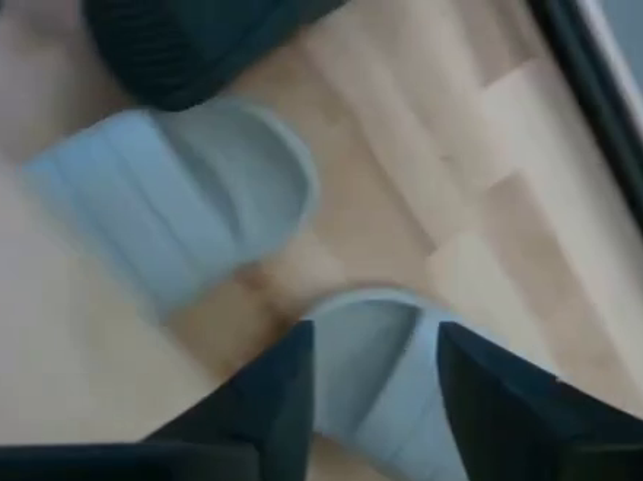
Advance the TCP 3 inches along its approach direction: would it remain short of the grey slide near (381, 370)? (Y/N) Y
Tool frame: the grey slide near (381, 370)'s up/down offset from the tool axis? Down: 4.3 inches
